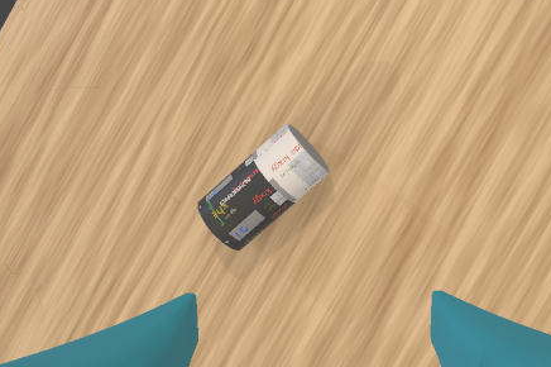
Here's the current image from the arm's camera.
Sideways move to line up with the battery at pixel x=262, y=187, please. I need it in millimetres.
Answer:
24 mm left.
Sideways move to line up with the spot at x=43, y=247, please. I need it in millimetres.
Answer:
158 mm left.
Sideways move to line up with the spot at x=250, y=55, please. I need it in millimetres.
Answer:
34 mm left.
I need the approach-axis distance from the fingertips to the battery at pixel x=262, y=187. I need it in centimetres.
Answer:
11.0 cm.
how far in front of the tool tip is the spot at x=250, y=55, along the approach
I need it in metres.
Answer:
0.164 m.
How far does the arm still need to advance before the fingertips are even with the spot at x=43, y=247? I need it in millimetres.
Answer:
162 mm.
